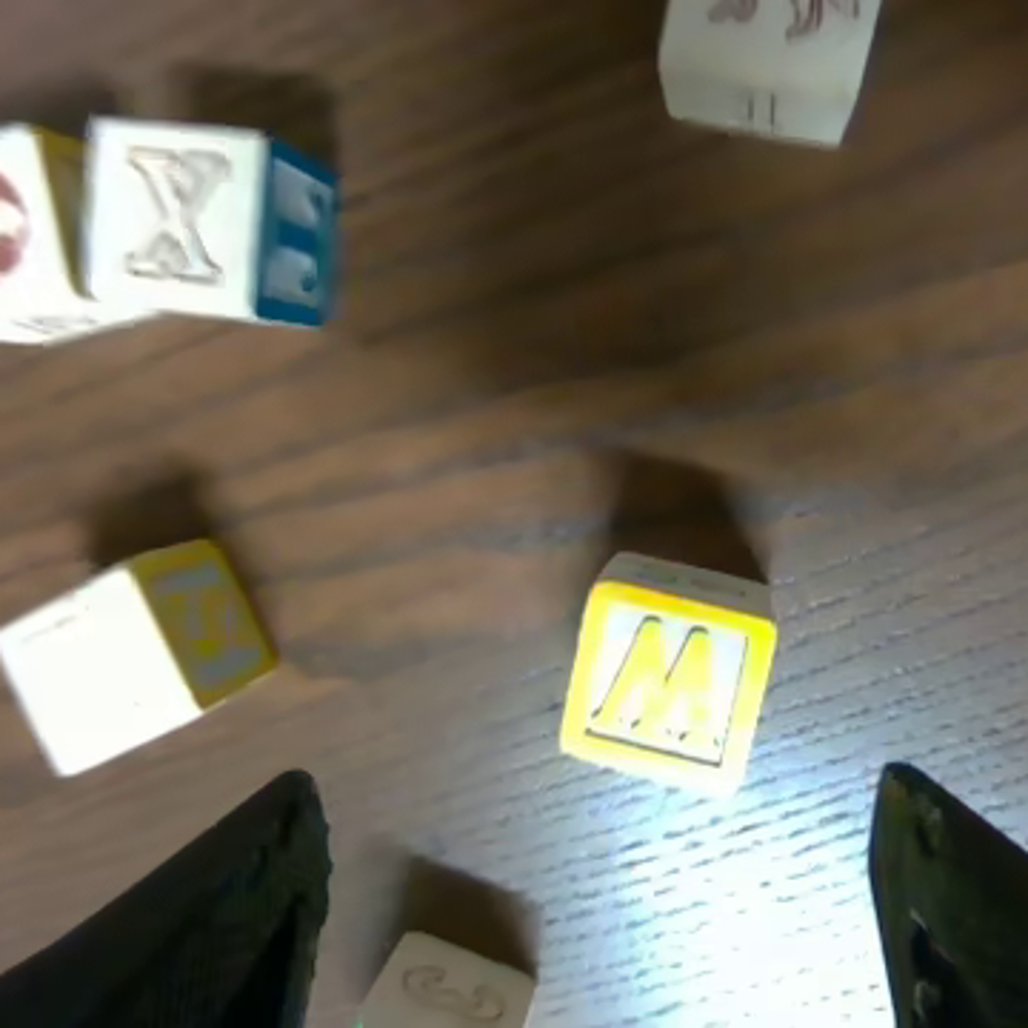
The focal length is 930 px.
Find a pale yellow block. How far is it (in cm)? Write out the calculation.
Position in the image: (678, 632)
Edge pixels: (578, 650), (761, 694)
Size in the image = √((761 − 578)² + (694 − 650)²) = 188 px
True size ≈ 2.9 cm
Depth = focal length × true size ÷ size in the image = 930 × 2.9 ÷ 188 = 14.3 cm
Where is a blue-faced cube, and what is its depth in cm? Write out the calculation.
Position in the image: (212, 201)
Edge pixels: (89, 210), (336, 232)
Size in the image = √((336 − 89)² + (232 − 210)²) = 248 px
True size ≈ 4.1 cm
Depth = focal length × true size ÷ size in the image = 930 × 4.1 ÷ 248 = 15.4 cm
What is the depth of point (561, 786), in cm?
18.2
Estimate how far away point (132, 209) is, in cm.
15.0
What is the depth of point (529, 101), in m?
0.17
